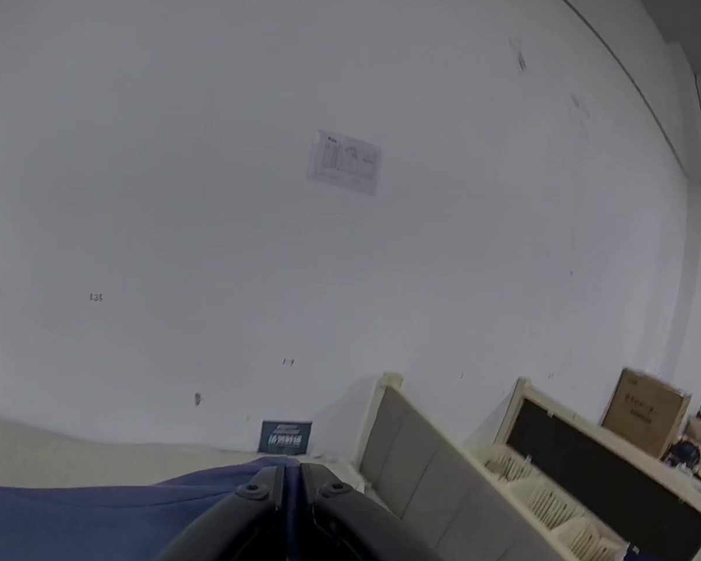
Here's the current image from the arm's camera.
Operator: please estimate depth for point 144,174
Give it in centimeters.
Robot: 75.2 centimetres
Operator: How far into the scene is point 269,144, counting from the camera, in centimeters?
Robot: 88.6 centimetres
Operator: what's the real distance point 350,451 to point 524,320
Give it in centimeters.
Robot: 101.6 centimetres
